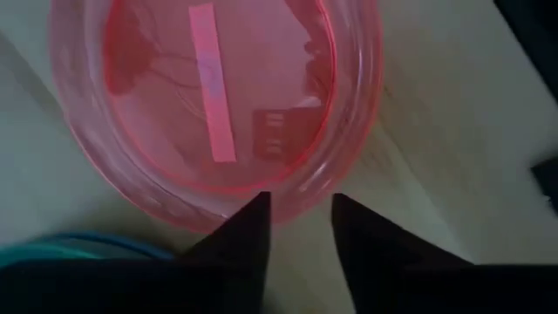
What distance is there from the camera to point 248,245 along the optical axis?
6.6cm

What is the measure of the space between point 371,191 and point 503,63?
2.93 inches

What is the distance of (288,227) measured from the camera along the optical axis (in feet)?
0.489

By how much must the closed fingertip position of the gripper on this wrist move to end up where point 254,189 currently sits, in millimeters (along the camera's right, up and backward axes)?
(-24, 3, -38)

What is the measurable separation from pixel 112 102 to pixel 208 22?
71 mm

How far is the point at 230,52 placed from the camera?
0.440 ft

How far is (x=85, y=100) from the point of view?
6.22 inches

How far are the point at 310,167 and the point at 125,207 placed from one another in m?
0.115

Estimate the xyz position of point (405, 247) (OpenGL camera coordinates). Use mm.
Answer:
(29, -20, -65)

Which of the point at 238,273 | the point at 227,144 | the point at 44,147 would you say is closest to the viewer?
the point at 238,273

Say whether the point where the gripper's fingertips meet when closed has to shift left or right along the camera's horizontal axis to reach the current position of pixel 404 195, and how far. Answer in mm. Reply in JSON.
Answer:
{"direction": "right", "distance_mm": 48}

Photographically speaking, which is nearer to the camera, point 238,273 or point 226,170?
point 238,273

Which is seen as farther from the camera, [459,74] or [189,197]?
[189,197]

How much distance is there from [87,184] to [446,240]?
20.2 cm

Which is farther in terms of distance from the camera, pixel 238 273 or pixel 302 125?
pixel 302 125

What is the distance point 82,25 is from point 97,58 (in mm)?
18

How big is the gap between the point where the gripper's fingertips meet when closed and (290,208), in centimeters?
3.7

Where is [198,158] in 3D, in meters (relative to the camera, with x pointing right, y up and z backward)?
(-0.044, 0.001, -0.151)

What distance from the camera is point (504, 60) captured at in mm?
112

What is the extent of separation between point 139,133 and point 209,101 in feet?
0.153

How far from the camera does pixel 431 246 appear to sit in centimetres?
6.6

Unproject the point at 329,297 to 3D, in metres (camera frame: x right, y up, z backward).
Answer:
(0.026, -0.076, -0.154)

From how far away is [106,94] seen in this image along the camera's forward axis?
0.505 ft

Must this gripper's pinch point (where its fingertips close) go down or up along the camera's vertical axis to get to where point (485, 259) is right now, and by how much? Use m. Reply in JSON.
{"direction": "down", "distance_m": 0.028}

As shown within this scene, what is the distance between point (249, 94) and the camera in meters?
0.137

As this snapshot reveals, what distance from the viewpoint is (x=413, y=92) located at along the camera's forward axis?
12.1cm

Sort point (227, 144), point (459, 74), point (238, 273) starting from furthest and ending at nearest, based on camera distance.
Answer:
point (227, 144)
point (459, 74)
point (238, 273)
